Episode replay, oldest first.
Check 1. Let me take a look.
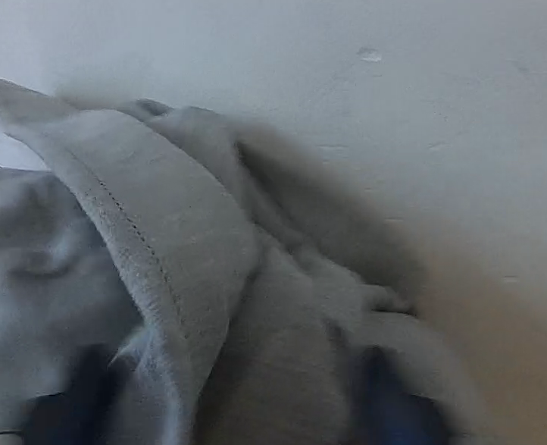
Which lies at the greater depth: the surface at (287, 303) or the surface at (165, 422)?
surface at (287, 303)
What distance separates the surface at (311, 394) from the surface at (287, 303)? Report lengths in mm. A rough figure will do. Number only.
23
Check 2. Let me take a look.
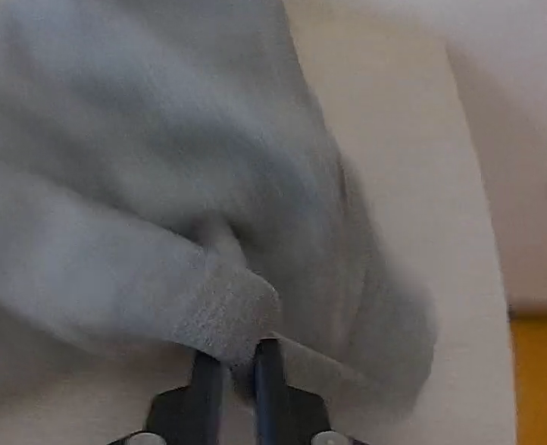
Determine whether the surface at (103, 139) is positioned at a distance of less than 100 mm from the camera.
No
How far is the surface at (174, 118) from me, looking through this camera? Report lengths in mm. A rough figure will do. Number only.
192
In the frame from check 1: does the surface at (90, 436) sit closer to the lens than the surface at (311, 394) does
Yes
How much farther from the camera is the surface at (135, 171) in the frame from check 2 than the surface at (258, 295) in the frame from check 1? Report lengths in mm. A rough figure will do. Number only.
67
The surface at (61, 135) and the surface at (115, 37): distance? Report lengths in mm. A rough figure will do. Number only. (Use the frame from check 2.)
53
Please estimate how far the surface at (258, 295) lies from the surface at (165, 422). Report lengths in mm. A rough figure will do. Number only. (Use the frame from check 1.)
39
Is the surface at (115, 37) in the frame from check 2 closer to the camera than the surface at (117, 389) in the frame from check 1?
No
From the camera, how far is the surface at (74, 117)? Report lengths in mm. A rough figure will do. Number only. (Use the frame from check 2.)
189
